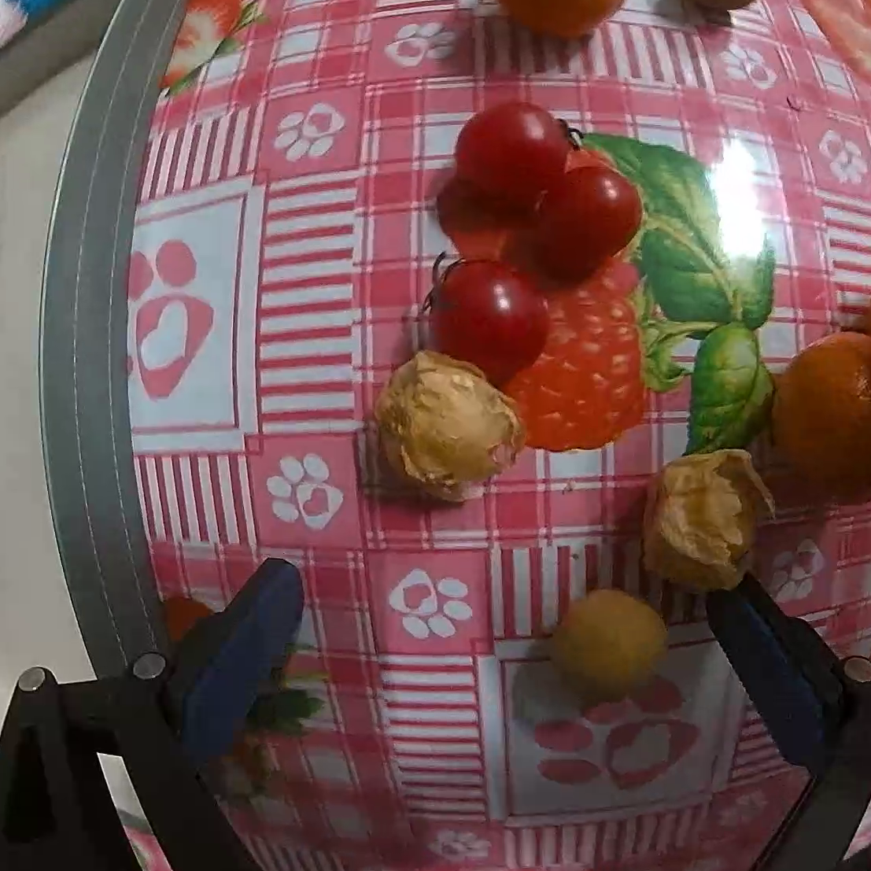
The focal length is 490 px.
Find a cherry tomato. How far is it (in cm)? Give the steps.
Location: (490, 318)
Endpoints: (435, 284), (542, 349)
Size in the image = √((542 − 435)² + (349 − 284)²) = 125 px
True size ≈ 2.4 cm
Depth = focal length × true size / size in the image = 490 × 2.4 / 125 = 9.4 cm
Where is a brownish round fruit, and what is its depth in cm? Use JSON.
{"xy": [844, 407], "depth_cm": 8.0}
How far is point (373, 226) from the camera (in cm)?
10.6
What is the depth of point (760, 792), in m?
0.114
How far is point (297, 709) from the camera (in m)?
0.112
